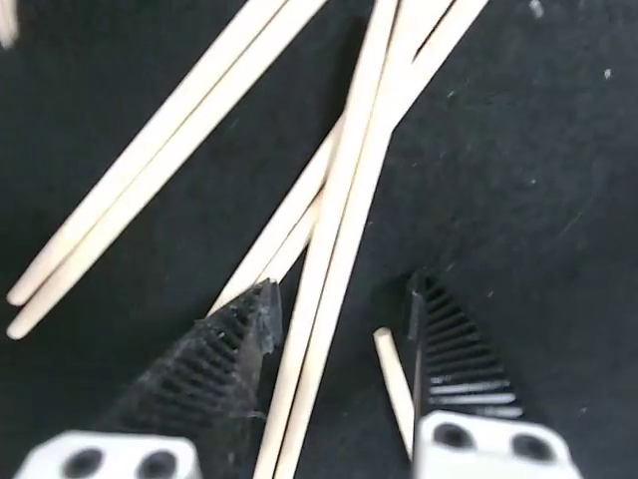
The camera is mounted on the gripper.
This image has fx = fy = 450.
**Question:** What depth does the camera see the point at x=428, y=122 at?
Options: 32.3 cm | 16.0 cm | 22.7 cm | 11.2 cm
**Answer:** 11.2 cm

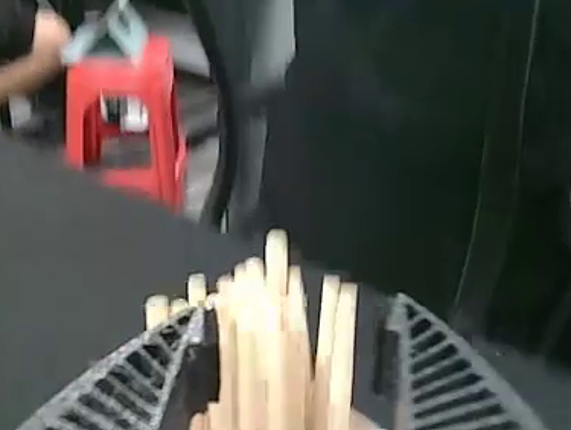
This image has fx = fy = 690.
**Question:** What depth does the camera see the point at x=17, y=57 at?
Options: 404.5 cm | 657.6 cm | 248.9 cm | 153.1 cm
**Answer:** 153.1 cm

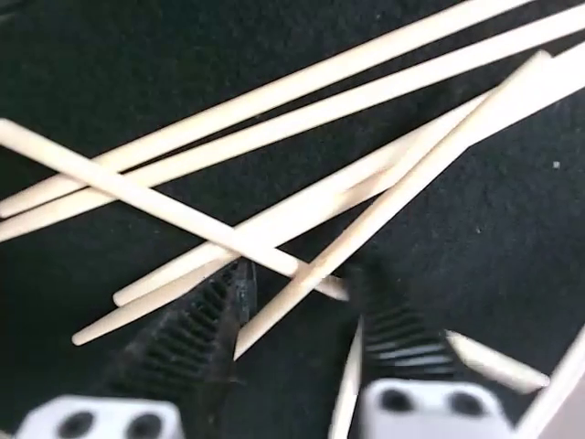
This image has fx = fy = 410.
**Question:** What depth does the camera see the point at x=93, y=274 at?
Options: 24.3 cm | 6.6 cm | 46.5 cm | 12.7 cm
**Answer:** 12.7 cm

